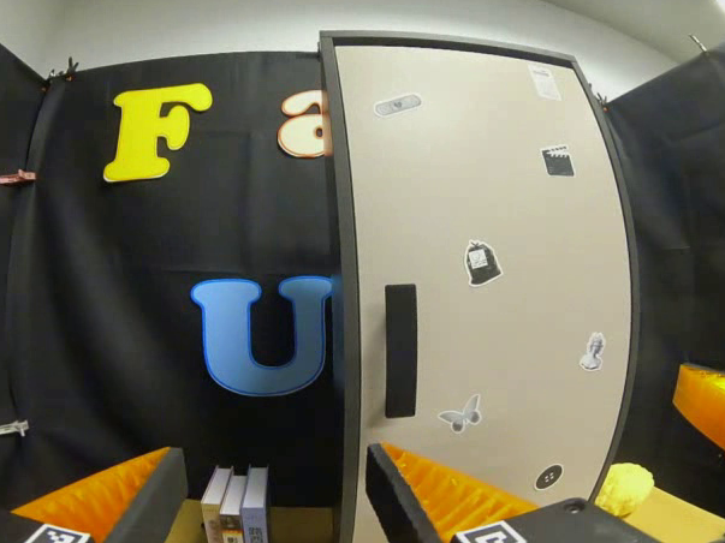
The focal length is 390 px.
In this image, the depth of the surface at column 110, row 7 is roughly 88 cm.
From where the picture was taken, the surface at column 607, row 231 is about 43 cm away.
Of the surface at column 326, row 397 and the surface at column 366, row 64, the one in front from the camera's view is the surface at column 366, row 64.
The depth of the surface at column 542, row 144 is 43 cm.
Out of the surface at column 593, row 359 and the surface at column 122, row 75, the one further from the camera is the surface at column 122, row 75.
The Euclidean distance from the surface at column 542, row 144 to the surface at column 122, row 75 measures 110 cm.
